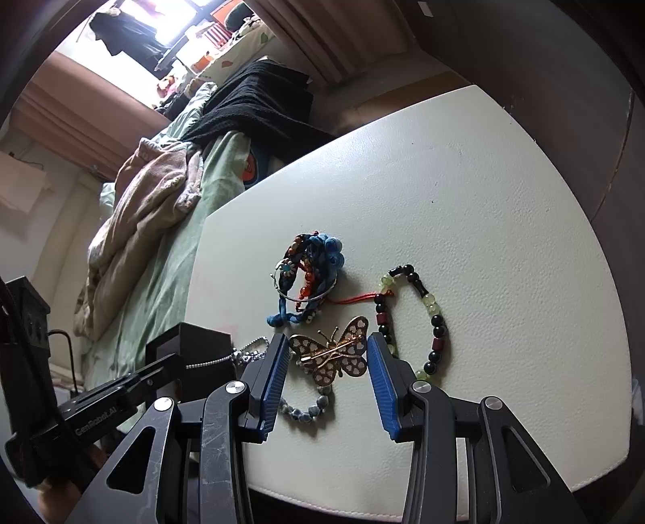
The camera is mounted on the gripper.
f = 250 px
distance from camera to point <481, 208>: 14.4 cm.
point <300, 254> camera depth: 18.8 cm.
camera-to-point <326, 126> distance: 107.8 cm.
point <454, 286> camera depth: 14.1 cm.
